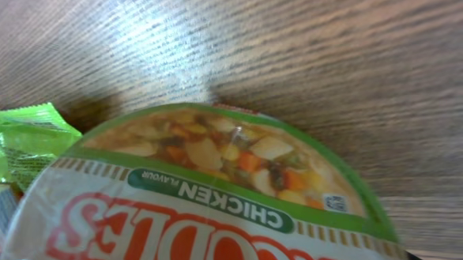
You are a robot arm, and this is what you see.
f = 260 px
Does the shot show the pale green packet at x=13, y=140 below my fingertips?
no
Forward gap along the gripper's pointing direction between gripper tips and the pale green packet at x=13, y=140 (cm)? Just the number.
6.5
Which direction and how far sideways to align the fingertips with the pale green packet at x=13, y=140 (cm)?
11.8 to the left
